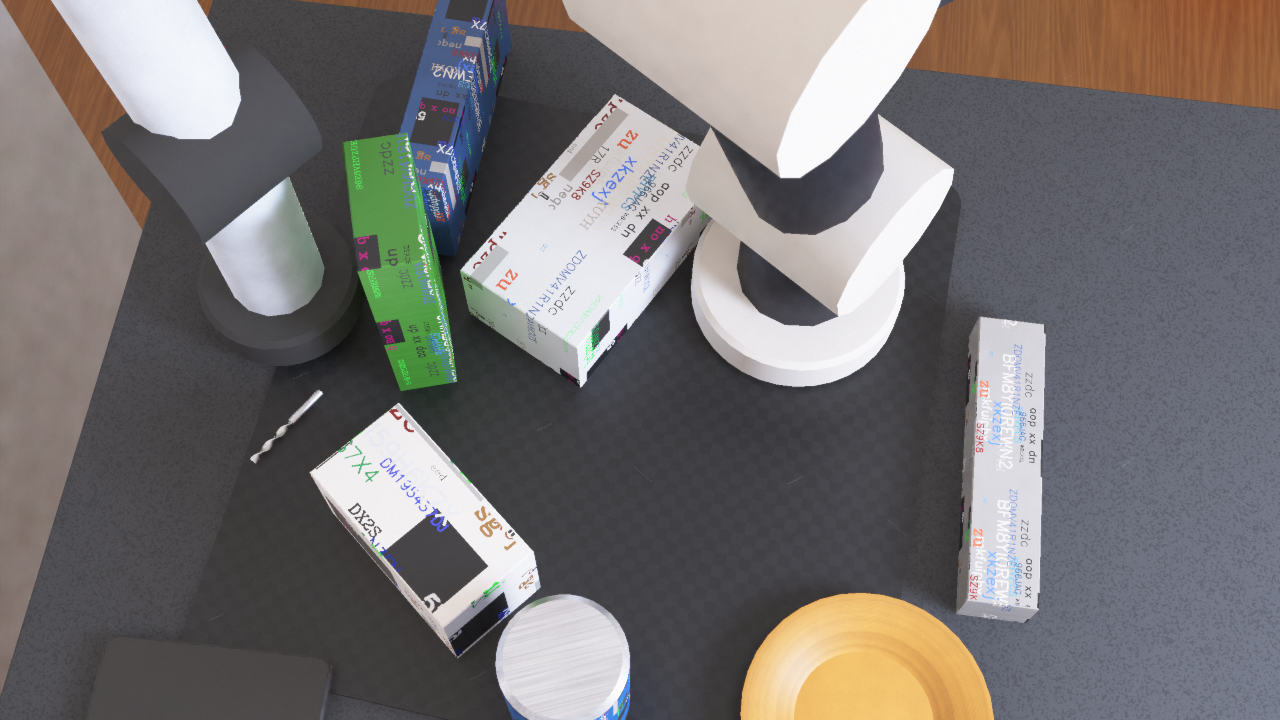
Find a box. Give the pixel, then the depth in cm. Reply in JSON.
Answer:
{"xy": [589, 242], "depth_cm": 96.8}

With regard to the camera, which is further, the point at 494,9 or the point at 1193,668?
the point at 494,9

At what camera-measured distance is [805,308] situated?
954 mm

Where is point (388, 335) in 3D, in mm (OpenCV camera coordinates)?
(-156, -15, 915)

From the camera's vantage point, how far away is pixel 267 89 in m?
0.813

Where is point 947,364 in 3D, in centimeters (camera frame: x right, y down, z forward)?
(20.9, 0.3, 100.7)

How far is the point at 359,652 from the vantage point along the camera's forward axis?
36.31 inches

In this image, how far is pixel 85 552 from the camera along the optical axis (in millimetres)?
949

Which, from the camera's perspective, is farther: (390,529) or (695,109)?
(390,529)

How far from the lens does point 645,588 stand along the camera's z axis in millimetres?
940

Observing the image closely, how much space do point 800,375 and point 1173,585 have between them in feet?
0.893

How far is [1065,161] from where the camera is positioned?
107.4cm

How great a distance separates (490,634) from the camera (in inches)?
36.51

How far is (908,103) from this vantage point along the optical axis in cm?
109.4

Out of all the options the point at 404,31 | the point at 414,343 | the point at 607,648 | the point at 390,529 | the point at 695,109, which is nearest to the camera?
the point at 695,109

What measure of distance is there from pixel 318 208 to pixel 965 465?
1.588 feet

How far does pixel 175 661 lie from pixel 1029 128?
0.696 metres

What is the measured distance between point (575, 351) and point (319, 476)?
17.8cm
